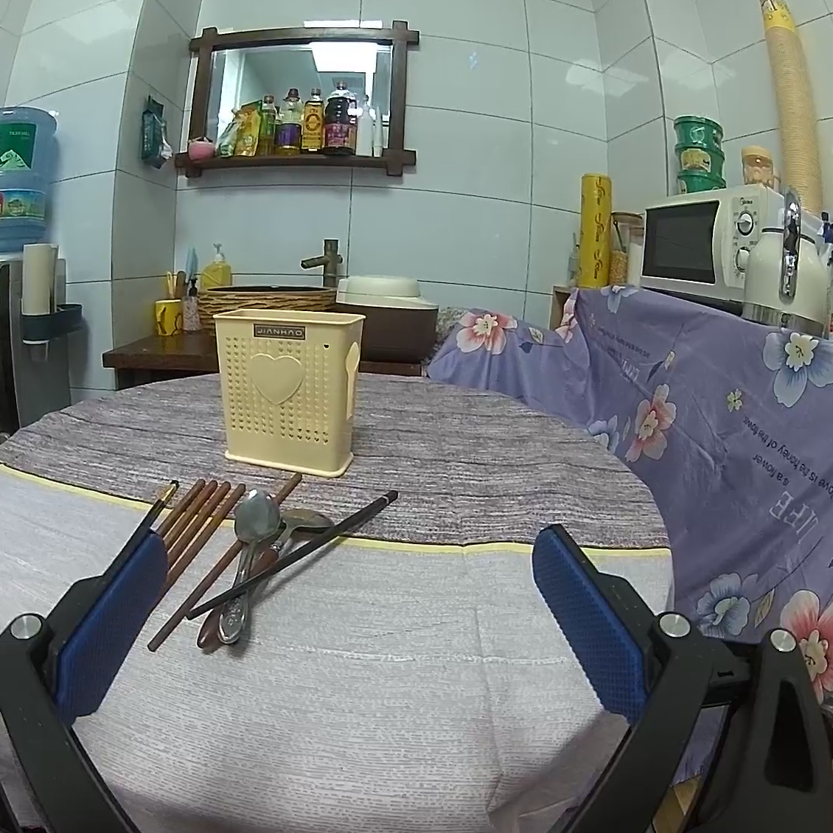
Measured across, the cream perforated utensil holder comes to 5.4 inches.
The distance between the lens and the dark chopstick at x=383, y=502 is 15.6 inches.
